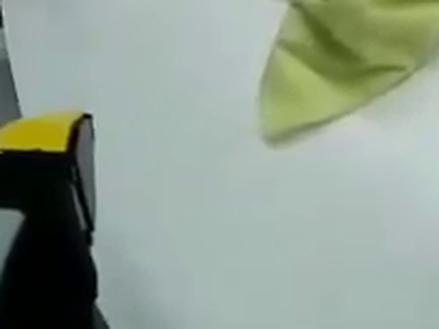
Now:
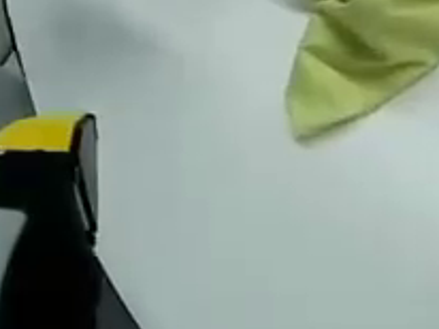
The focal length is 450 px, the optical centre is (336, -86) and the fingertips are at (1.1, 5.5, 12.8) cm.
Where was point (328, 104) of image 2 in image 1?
[299, 105]
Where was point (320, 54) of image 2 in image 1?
[295, 50]
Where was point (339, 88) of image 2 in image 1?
[312, 89]
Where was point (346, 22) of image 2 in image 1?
[323, 19]
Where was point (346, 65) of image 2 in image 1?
[321, 64]
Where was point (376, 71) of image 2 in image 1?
[351, 73]
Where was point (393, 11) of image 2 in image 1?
[373, 11]
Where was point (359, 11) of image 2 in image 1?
[337, 9]
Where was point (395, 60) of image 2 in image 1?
[372, 63]
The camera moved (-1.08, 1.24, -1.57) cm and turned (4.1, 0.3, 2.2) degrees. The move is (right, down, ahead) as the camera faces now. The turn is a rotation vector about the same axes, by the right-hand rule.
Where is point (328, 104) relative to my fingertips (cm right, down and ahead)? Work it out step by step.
In image 1: (299, 105)
Lens distortion: noticeable, but triangulation still works here
With the camera's turn undone = (299, 105) rotated by (-4.1, -0.3, -2.2) degrees = (304, 146)
Parallax in y = 146 - 104 = 42 px
Pixels from centre = 146 - (-86) = 232 px
Depth = (focal length * move down - pixels from centre * move ahead) / parallax = (450 * 1.24 - 232 * (-1.57)) / 42 = (558 - (-364.24)) / 42 = 922.24 / 42 = 22.0 cm
Right of the camera: about -0.4 cm
Down from the camera: about 9.9 cm
Offset = (right, down, depth) - fingertips = (-0.4, 9.9, 22.0) - (1.1, 5.5, 12.8) = (-1.5, 4.4, 9.2) cm
Is that point where the fingertips would close? no
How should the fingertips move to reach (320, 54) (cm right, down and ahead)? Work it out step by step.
In image 1: (295, 50)
Lens distortion: small
With the camera's turn undone = (295, 50) rotated by (-4.1, -0.3, -2.2) degrees = (298, 88)
Parallax in y = 88 - 54 = 34 px
Pixels from centre = 88 - (-86) = 174 px
Depth = (focal length * move down - pixels from centre * move ahead) / parallax = (450 * 1.24 - 174 * (-1.57)) / 34 = (558 - (-273.18)) / 34 = 831.18 / 34 = 24.4 cm
Right of the camera: about -0.9 cm
Down from the camera: about 7.8 cm
Offset = (right, down, depth) - fingertips = (-0.9, 7.8, 24.4) - (1.1, 5.5, 12.8) = (-2.0, 2.3, 11.6) cm
Is that point where the fingertips would close? no
